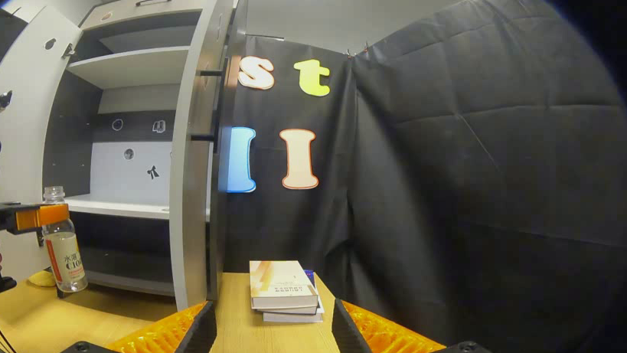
> How much farther from the camera is pixel (123, 62) than pixel (185, 174)? Give it in centimetres. Tell me briefly.
Depth difference is 19.6cm.
> Calculate the distance from pixel (123, 62) to pixel (289, 179). Give it in centimetres. Tell me briefly.
Estimated: 81.1cm.
> Tell me how far it is between pixel (321, 262) and pixel (448, 70). Give it in centimetres. Tell me briefly.
Somewhere around 108.1cm.
